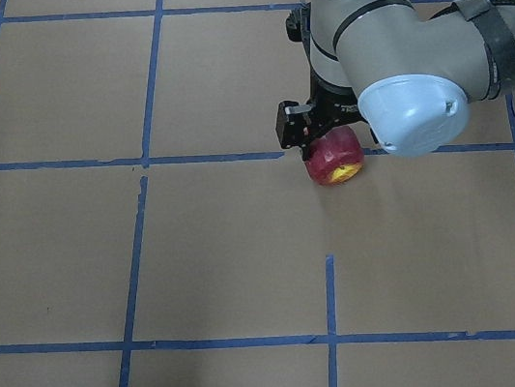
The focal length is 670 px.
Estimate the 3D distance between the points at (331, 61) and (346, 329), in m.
0.332
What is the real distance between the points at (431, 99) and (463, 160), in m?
0.390
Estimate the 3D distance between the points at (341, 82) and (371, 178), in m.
0.240
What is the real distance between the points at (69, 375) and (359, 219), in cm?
38.8
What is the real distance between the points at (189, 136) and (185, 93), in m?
0.071
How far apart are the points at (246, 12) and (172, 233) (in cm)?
34.6
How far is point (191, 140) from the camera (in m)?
0.905
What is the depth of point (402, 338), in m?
0.779
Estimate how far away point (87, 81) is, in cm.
95.1
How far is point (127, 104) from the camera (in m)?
0.936
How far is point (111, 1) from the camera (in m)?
1.004
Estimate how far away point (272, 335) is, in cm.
79.1
